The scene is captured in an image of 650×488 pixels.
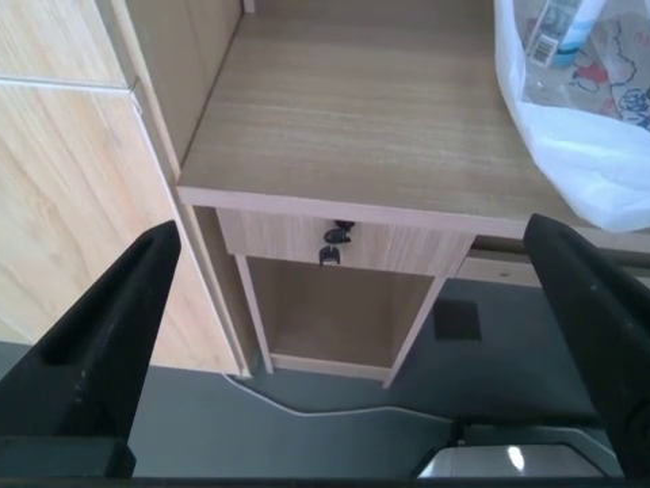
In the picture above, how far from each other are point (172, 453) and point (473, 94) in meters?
0.909

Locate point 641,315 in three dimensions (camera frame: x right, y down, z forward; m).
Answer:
(0.066, 0.015, 0.096)

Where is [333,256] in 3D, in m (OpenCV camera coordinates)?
(0.009, 0.015, 0.500)

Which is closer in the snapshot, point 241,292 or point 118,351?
point 118,351

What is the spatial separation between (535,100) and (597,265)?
483 millimetres

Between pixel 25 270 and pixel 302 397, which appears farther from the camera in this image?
pixel 302 397

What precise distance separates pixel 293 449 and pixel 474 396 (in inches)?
17.07

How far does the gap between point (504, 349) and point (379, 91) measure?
815 mm

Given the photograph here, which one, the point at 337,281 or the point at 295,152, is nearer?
the point at 295,152

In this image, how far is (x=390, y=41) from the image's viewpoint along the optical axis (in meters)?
0.598

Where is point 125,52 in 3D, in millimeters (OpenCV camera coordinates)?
(-154, -148, 341)

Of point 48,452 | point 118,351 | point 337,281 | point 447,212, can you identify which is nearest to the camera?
point 48,452

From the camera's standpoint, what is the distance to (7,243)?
0.588 m

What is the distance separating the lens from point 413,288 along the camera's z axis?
29.34 inches

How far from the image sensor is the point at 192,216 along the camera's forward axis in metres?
0.505

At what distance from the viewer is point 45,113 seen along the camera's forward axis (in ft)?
1.260

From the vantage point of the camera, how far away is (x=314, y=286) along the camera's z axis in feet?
3.411

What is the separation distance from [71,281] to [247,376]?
1.574ft

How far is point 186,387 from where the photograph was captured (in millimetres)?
1033

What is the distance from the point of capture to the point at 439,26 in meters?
0.624

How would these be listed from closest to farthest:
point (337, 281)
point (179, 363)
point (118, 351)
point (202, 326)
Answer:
1. point (118, 351)
2. point (202, 326)
3. point (179, 363)
4. point (337, 281)

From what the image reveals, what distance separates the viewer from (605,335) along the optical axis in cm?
9.5

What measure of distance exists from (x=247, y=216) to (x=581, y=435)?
95.3 centimetres
